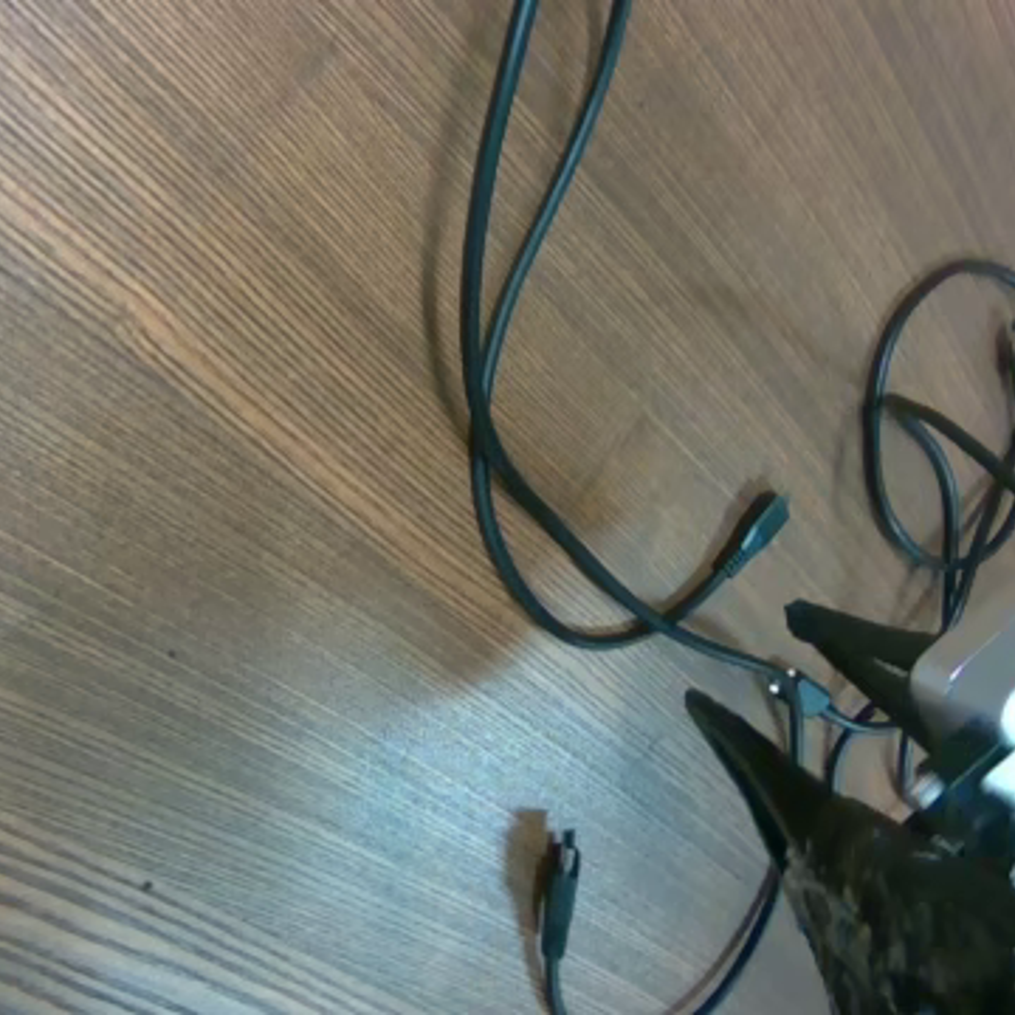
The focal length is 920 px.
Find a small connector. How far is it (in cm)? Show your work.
Location: (768, 511)
Opposite edges: (721, 571), (781, 496)
Size in pixels = √((781 - 721)² + (571 - 496)²) = 96 px
True size ≈ 4.0 cm
Distance = focal length × true size / size in pixels = 920 × 4.0 / 96 = 38.3 cm
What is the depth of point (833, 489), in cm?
40.0
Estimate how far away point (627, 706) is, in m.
0.36
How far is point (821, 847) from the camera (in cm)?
9.2
